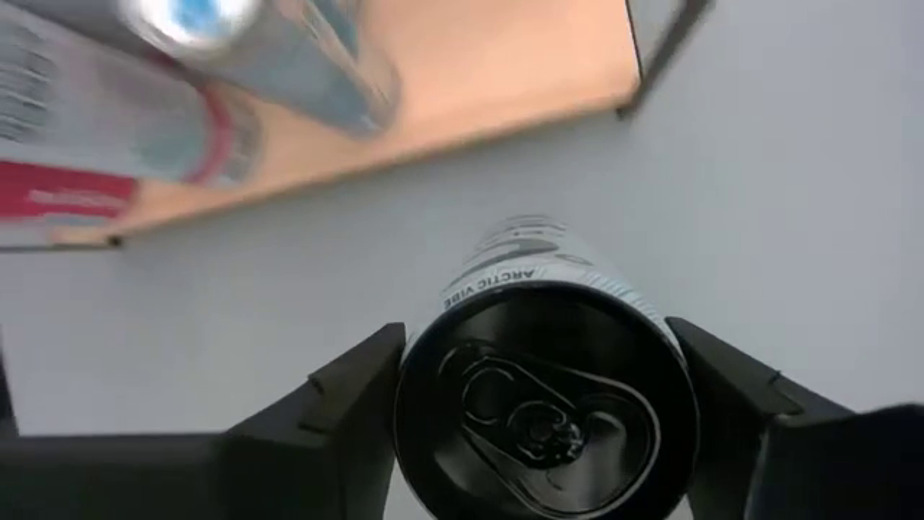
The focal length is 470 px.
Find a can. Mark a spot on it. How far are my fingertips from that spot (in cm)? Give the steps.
Where the fingertips would meet: pixel (508, 342), depth ≈ 10.9 cm
Can: pixel (546, 413), depth ≈ 8.2 cm
Forward = object depth − fingertip depth = 8.2 − 10.9 = -2.7 cm
Right of the fingertips ≈ 0.4 cm
Down from the fingertips ≈ 0.8 cm
Distance = √(forward² + right² + down²) = √((-2.7)² + 0.4² + 0.8²) = 2.8 cm
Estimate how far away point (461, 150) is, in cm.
30.7
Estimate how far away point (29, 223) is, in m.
0.26
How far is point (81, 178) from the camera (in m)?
0.27
